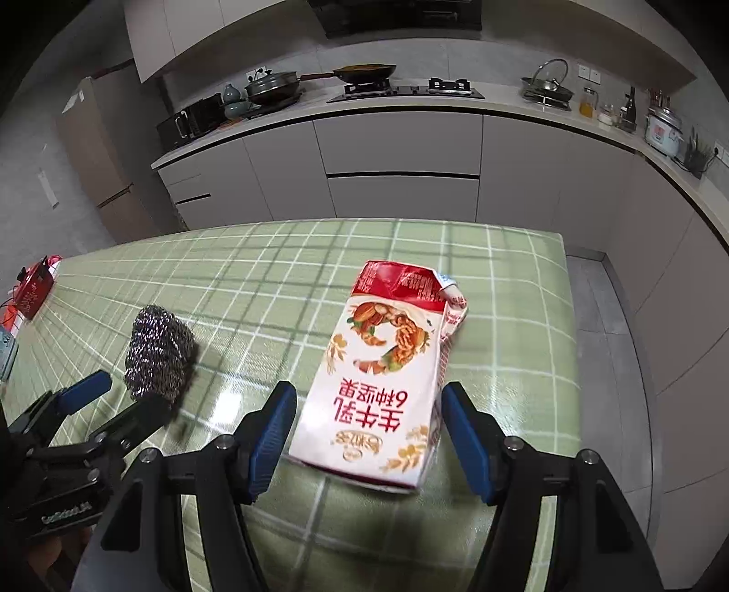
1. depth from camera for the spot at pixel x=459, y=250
Approx. 193 millimetres
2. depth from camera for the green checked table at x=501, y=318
Approx. 152 millimetres
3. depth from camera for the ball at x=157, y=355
Approx. 132 millimetres
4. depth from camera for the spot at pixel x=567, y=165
Approx. 907 millimetres
